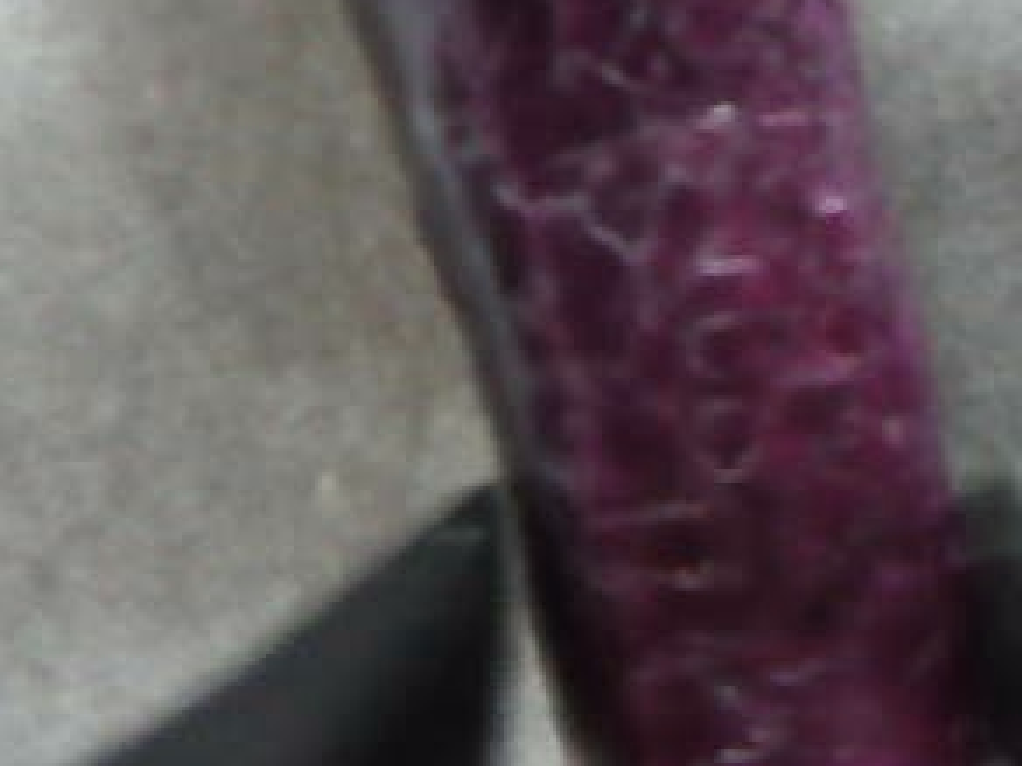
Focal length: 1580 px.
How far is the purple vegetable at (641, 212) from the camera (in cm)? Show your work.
True size ≈ 3.3 cm
Endpoints: (445, 277), (867, 139)
Apparent size = √((867 - 445)² + (277 - 139)²) = 444 px
Depth = focal length · true size / apparent size = 1580 · 3.3 / 444 = 11.7 cm
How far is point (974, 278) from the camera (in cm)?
15.8
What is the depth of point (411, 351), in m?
0.152
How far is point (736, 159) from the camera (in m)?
0.111
